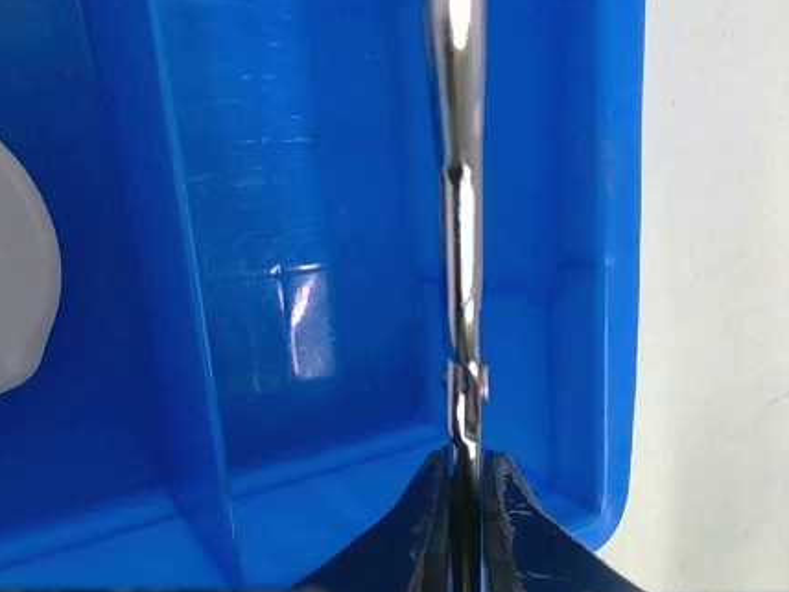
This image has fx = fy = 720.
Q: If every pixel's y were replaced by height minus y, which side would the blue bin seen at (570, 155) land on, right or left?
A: Right
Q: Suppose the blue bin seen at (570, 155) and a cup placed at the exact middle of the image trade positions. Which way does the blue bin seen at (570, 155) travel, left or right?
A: Left
